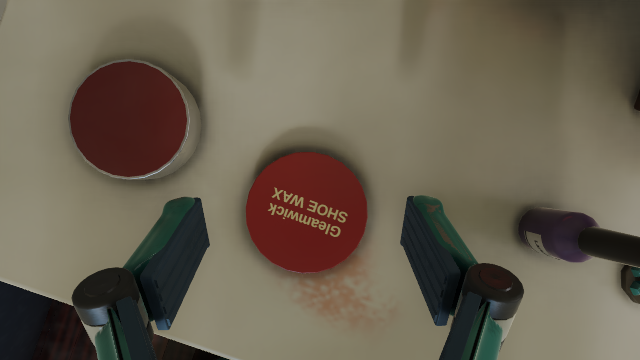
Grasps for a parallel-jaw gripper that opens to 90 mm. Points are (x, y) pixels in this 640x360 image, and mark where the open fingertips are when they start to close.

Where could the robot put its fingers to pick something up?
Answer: [[231, 201], [381, 221]]

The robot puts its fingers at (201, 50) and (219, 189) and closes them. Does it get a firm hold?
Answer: No

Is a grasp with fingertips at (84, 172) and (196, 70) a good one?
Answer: Yes

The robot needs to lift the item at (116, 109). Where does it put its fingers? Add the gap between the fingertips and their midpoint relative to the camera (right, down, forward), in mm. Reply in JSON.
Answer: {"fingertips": [[121, 196], [165, 52]], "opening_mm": 87, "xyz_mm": [-102, -32, 190]}

